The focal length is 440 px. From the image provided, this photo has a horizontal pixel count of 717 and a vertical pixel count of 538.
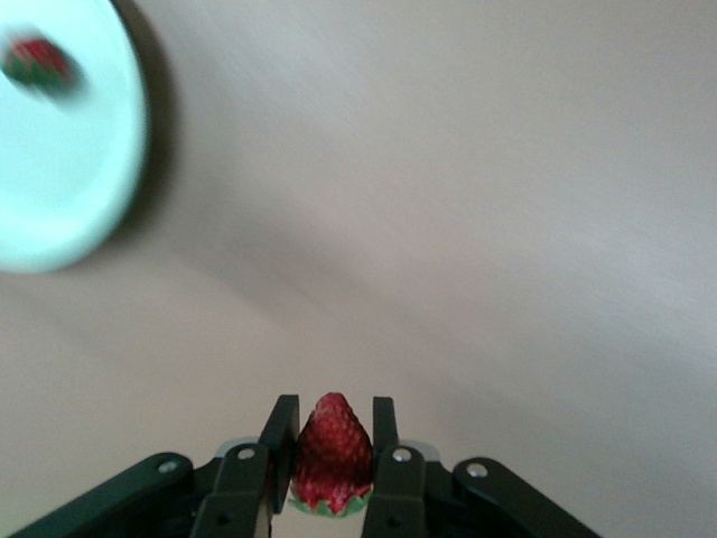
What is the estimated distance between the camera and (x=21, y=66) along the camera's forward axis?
237mm

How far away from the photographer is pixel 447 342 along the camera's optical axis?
0.265m

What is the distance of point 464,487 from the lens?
4.14 inches

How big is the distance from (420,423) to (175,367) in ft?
0.557

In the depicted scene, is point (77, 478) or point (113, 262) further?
point (77, 478)

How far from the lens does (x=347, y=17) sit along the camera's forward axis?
23.4cm

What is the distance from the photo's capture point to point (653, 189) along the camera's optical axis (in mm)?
231

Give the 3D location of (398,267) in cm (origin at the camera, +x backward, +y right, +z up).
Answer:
(-26.0, 2.2, 0.4)

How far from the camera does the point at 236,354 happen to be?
0.288 metres

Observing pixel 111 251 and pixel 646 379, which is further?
pixel 111 251

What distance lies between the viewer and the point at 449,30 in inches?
9.00

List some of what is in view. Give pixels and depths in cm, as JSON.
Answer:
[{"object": "plate", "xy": [68, 178], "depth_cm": 27.2}]

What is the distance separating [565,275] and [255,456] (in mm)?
201

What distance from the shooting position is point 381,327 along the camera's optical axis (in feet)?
0.884

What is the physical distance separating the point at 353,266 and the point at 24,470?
31.3 centimetres

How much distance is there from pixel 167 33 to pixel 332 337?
0.672 feet

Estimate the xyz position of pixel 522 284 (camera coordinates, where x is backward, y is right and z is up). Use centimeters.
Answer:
(-25.1, 9.3, -0.6)

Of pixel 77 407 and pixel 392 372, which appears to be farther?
pixel 77 407
